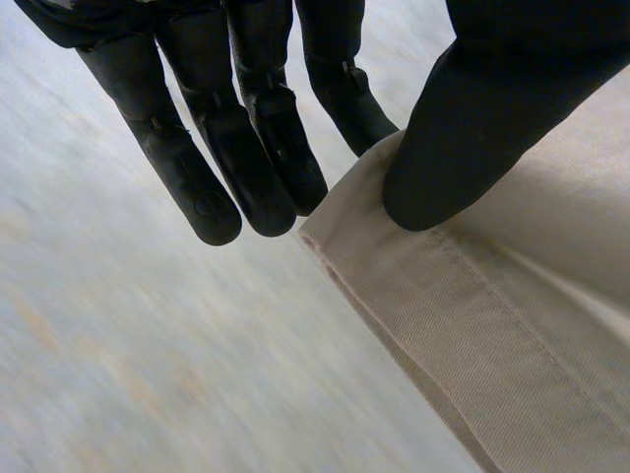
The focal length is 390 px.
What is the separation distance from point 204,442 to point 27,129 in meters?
0.501

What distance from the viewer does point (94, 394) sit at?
487 mm

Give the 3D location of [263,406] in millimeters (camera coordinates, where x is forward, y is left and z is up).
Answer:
(524, 72, -227)

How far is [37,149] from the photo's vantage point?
543 millimetres

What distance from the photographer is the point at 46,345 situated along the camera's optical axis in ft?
1.606

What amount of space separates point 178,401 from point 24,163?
0.393 meters

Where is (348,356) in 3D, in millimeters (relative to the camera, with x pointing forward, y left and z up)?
(563, -48, -170)

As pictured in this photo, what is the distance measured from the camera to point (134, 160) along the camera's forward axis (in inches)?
22.31

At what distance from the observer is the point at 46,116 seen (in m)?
0.557

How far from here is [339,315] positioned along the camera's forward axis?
1.881 feet

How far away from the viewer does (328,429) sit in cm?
53.4

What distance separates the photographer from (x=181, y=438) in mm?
495

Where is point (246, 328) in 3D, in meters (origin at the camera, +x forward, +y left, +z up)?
(0.543, 0.097, -0.125)

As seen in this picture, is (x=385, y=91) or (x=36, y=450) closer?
(x=36, y=450)

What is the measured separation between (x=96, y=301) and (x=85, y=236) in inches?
3.62

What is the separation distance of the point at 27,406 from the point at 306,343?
1.169 feet

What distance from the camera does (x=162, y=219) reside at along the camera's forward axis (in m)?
0.555

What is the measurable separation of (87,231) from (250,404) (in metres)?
0.327

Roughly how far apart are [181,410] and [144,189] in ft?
1.019
